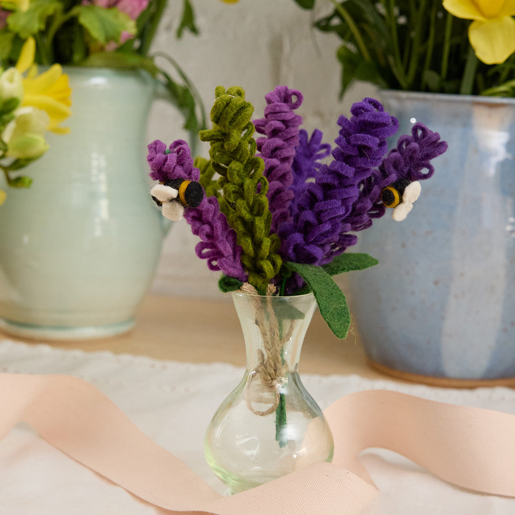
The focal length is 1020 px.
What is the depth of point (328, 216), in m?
0.520
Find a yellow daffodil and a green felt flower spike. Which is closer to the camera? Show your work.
Yellow daffodil: at (45, 88), depth ≈ 75.2 cm
Green felt flower spike: at (243, 183), depth ≈ 51.7 cm
Comparison: 51.7 < 75.2
Closer to the camera: green felt flower spike
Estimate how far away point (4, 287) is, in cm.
89.5
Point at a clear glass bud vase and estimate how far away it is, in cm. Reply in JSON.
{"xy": [267, 400], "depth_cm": 56.6}
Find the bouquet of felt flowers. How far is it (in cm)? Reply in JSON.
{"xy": [290, 193], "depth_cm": 55.9}
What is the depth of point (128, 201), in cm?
89.5
